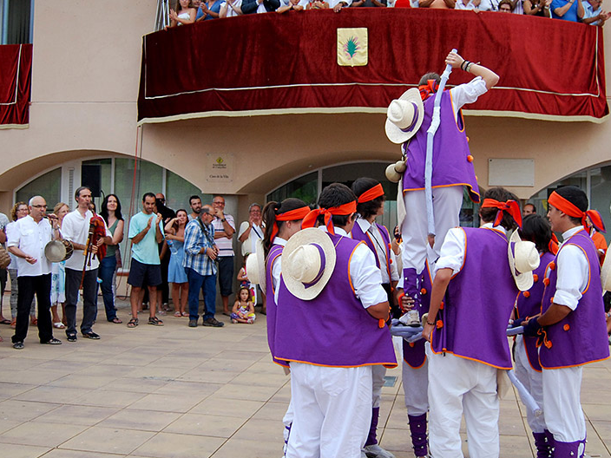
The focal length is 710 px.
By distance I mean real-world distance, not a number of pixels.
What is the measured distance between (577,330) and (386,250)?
1.60 m

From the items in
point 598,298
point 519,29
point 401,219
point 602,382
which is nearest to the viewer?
point 598,298

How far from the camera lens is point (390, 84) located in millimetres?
10503

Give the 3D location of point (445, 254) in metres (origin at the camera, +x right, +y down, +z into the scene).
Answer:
(0.81, 0.15, 4.09)

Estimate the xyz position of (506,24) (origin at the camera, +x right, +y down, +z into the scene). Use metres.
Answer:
(2.99, -3.04, 10.40)

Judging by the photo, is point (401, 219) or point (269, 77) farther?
point (269, 77)

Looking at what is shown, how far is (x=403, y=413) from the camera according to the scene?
20.7 feet

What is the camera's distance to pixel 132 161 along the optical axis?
13.8m

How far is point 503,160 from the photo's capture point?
11.5 meters

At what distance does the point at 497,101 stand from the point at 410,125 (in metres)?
5.59

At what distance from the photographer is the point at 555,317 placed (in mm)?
4171

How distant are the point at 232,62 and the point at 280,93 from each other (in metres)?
1.00

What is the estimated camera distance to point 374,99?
1059cm

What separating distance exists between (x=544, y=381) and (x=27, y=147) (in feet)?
37.8

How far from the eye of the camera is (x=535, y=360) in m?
4.53

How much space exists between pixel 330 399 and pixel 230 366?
4.22 meters

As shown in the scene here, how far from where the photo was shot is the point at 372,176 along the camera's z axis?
1302 cm

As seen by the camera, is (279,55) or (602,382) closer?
(602,382)

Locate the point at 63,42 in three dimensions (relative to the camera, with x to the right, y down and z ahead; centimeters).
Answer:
(-449, -347, 1319)

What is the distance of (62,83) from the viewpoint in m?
13.2

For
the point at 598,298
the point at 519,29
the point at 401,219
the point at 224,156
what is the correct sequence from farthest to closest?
the point at 224,156
the point at 519,29
the point at 401,219
the point at 598,298

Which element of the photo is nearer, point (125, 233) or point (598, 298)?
point (598, 298)

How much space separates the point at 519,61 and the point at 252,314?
5.77 metres
